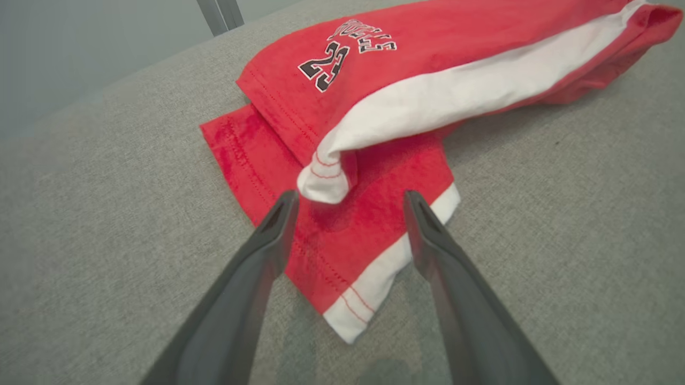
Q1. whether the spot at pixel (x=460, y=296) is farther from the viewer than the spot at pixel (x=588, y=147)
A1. No.

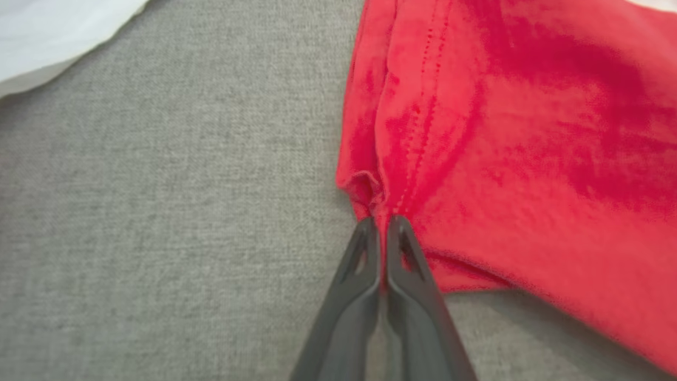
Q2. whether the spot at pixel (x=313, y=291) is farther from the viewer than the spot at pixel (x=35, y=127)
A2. No.

